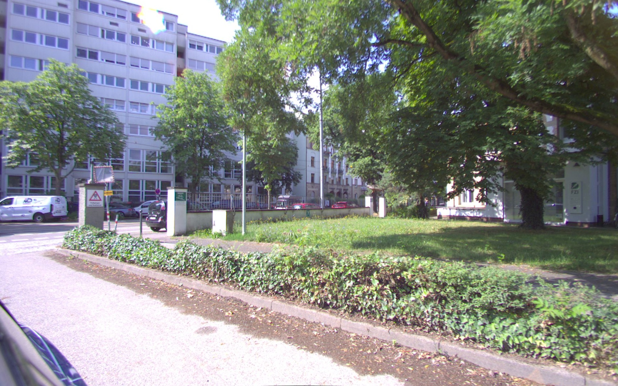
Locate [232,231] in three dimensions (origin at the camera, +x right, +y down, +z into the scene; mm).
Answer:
(-2480, 1332, 11154)

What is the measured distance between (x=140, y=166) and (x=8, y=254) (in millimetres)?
35538

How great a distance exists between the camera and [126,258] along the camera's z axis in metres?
6.61

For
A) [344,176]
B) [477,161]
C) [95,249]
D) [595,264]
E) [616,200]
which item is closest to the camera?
[595,264]

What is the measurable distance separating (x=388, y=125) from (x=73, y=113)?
23.5 meters

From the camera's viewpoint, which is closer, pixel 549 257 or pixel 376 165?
pixel 549 257

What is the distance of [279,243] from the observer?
9.82 meters

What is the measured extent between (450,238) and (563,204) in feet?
20.4

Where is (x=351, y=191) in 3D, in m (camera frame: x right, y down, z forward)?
(10.93, -0.19, 75.03)

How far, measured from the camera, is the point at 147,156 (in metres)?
40.1

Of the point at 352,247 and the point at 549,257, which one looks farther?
the point at 352,247

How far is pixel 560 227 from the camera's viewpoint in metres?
12.7

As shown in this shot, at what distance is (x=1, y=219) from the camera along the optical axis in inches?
883

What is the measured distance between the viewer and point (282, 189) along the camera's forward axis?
166 feet

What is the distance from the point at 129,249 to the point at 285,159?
16.7m

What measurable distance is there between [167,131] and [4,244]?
75.2ft

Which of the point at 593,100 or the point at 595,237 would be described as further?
the point at 595,237

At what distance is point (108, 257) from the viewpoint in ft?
22.8

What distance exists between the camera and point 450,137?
10767 mm

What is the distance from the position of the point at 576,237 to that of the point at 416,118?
611cm

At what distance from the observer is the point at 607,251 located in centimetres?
697

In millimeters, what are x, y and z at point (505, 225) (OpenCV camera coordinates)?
(10413, 1699, 16629)

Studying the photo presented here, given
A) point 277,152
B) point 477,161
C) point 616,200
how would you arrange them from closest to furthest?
point 477,161 < point 616,200 < point 277,152
